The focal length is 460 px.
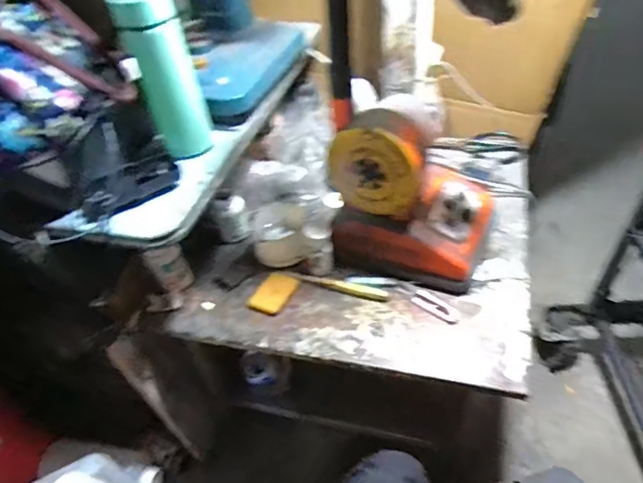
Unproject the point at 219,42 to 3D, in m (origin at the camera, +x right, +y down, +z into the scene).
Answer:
(-0.159, -0.310, 0.751)

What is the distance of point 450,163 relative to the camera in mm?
831

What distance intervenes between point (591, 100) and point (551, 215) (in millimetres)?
341

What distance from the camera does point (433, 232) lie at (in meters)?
0.649

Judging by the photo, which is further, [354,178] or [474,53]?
[474,53]

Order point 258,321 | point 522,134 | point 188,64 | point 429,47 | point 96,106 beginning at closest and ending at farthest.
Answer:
point 96,106, point 188,64, point 258,321, point 429,47, point 522,134

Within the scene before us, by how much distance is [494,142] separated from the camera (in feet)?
3.081

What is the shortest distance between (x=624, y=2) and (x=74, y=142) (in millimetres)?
1313

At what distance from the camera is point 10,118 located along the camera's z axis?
44.2 cm

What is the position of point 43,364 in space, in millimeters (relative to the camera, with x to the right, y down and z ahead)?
(-459, 206, 769)

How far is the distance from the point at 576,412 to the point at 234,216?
0.804 metres

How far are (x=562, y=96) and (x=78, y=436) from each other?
148.9cm

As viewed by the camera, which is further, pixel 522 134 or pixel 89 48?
pixel 522 134

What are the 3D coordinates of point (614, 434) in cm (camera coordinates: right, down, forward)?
(58.1, 38.4, 86.3)

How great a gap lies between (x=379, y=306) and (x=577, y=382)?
603 millimetres

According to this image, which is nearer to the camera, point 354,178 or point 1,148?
point 1,148

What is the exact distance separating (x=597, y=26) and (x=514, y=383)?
3.599 ft

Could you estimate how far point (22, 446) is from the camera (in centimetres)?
83.0

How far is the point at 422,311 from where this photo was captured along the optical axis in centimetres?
64.2

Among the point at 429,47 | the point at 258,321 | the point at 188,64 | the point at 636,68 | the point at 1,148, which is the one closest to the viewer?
the point at 1,148

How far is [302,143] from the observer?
83.1 centimetres

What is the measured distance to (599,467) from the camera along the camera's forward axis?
825 mm

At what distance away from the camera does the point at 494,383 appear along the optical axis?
0.554 metres
